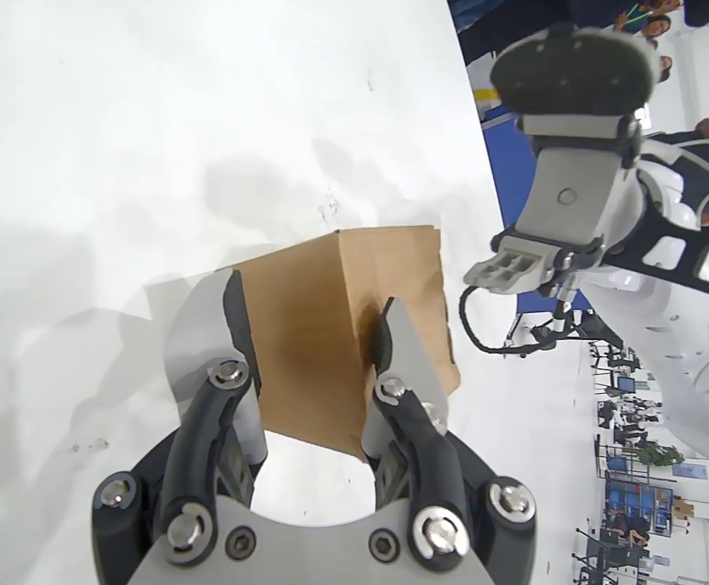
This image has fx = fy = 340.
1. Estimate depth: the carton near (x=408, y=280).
It's about 14.9 centimeters away.
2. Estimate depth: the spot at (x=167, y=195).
It's about 14.7 centimeters away.
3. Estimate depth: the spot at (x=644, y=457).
It's about 535.0 centimeters away.
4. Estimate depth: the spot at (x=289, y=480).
It's about 18.8 centimeters away.
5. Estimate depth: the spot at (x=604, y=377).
It's about 582.8 centimeters away.
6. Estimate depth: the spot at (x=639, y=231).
It's about 22.6 centimeters away.
